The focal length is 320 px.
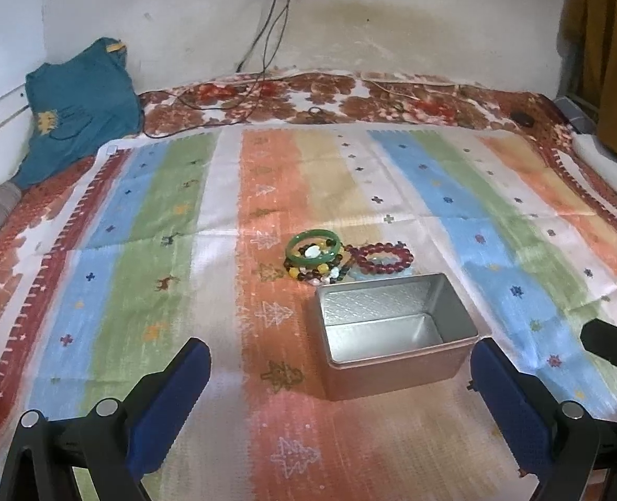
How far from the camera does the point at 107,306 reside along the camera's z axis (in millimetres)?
357

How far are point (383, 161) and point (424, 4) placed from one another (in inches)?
28.66

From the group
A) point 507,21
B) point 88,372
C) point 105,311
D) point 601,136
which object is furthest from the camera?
point 507,21

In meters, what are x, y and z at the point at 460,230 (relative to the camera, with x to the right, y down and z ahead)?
(0.246, -0.033, 0.480)

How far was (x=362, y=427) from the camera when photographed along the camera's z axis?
259 millimetres

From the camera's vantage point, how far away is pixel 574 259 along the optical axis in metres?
0.429

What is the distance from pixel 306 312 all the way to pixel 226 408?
146mm

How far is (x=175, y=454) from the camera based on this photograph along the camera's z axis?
0.746 feet

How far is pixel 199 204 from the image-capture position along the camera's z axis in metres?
0.521

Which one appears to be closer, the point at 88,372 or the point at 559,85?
the point at 88,372

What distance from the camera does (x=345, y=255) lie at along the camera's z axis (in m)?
0.445

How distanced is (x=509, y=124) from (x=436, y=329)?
3.039 feet

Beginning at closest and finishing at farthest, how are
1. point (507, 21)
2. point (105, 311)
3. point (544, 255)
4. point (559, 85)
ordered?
point (105, 311) < point (544, 255) < point (507, 21) < point (559, 85)

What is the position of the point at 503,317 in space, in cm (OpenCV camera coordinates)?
(24.6, 8.6, 34.8)

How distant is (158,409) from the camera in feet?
0.245

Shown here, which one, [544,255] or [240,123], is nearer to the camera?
[544,255]

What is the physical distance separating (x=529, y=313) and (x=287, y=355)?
32.0 centimetres

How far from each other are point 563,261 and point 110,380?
683 millimetres

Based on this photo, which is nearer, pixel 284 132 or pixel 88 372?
pixel 88 372

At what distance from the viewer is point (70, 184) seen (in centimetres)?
59.7

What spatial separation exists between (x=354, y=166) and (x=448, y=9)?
0.820 metres

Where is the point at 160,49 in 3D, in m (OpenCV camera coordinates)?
(-0.528, -0.688, 0.869)

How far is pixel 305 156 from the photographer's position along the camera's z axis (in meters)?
0.658
